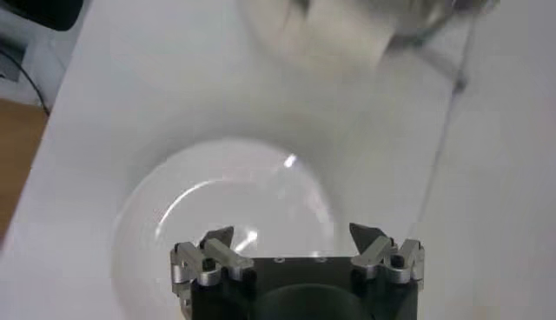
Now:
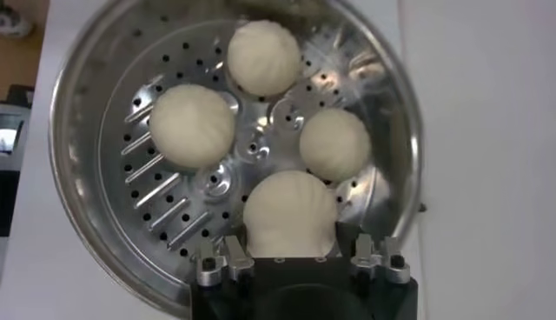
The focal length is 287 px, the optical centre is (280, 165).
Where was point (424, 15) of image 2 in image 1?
out of view
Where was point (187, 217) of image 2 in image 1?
out of view
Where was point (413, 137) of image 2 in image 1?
out of view
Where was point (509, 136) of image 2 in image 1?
out of view
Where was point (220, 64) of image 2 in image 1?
out of view
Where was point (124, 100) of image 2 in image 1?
out of view
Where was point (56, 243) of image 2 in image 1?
out of view
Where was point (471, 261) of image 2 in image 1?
[484, 146]
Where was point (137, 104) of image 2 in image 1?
out of view
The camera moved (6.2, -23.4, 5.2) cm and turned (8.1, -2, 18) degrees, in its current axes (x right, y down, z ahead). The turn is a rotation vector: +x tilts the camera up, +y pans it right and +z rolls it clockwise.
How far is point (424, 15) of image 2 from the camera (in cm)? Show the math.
Same point in image 1: out of view, so can't triangulate
Depth by eye ≈ 52.7 cm
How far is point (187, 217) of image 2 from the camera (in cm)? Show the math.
Same point in image 1: out of view, so can't triangulate
Depth by eye ≈ 26.8 cm
